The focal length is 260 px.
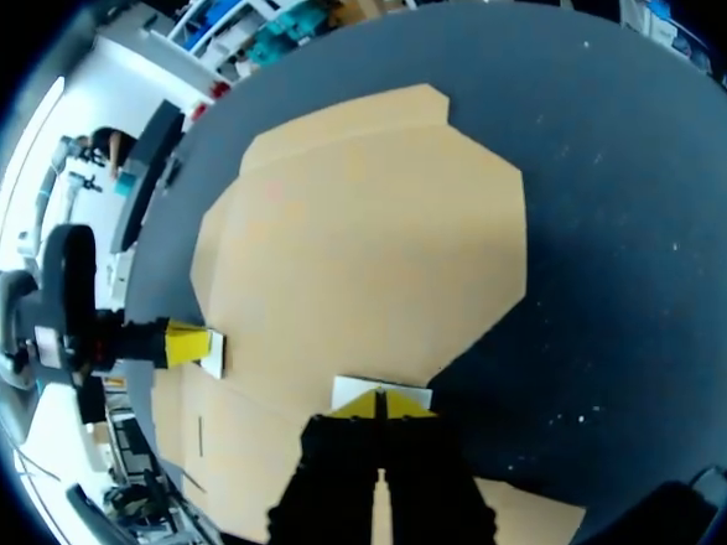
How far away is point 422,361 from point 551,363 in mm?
55

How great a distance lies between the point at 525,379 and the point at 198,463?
291 mm

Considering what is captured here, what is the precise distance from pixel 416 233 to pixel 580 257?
0.077 metres

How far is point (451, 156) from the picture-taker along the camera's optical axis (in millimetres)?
120

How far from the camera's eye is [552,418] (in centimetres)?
7.1

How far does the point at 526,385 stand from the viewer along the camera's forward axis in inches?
3.17

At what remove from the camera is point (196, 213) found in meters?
0.259

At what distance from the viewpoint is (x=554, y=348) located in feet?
0.259

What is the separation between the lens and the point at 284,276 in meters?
0.153

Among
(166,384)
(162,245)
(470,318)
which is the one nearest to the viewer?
(470,318)

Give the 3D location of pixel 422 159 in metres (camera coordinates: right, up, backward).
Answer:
(0.031, 0.061, -0.127)

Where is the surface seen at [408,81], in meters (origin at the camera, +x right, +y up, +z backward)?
(0.030, 0.143, -0.152)

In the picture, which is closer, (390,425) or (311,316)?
(390,425)

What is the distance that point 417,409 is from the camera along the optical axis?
0.084 m

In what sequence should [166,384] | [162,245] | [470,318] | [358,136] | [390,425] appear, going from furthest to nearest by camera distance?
[162,245], [166,384], [358,136], [470,318], [390,425]

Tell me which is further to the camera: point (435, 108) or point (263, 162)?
point (263, 162)

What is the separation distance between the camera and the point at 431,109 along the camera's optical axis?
0.439 feet

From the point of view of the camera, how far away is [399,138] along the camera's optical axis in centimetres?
13.8

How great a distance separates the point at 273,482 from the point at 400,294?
0.152 meters

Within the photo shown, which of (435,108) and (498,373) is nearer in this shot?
(498,373)

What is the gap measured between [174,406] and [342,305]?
23.5 centimetres

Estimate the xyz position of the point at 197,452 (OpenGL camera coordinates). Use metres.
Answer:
(-0.170, -0.173, -0.171)

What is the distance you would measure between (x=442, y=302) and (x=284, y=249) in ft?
0.336
